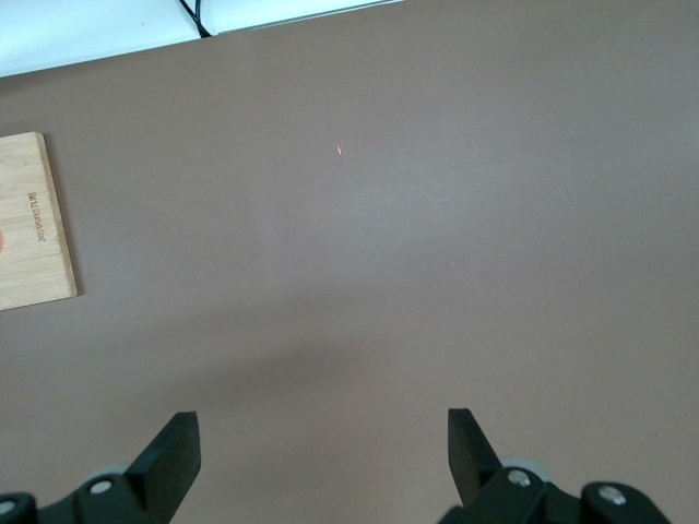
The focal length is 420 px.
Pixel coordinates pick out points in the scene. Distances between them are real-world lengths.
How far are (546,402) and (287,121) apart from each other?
55.8 centimetres

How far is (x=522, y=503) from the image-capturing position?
9.4cm

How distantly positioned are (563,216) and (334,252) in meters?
0.33

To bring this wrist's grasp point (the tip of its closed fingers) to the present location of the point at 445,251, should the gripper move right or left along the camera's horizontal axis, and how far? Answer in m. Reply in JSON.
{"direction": "right", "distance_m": 0.145}

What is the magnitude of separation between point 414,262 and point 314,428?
0.939 feet

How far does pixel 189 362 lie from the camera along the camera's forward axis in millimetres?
617

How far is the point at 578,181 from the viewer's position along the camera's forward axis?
0.61m

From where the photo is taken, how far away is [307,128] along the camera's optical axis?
0.60 meters

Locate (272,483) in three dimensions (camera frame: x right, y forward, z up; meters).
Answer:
(-0.119, 0.628, -0.328)

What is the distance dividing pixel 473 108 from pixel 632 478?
1.972ft

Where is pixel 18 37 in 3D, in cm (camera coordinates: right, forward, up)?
(-45.7, 57.5, 31.0)

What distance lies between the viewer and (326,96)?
1.957 feet

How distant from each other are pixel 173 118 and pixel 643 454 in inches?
33.53

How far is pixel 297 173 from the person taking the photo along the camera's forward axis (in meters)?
0.60

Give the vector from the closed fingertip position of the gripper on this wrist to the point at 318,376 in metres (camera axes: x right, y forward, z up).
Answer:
(-0.039, 0.455, -0.105)

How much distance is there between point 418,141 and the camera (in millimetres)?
601

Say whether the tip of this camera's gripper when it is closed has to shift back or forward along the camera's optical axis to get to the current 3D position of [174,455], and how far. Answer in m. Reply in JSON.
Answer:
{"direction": "back", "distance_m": 0.036}

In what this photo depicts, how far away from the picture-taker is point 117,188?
0.60m

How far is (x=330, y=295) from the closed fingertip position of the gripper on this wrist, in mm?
449

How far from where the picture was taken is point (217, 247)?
0.61m

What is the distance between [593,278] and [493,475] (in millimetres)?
595

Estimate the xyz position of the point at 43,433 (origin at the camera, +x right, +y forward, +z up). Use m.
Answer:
(-0.458, 0.621, -0.253)
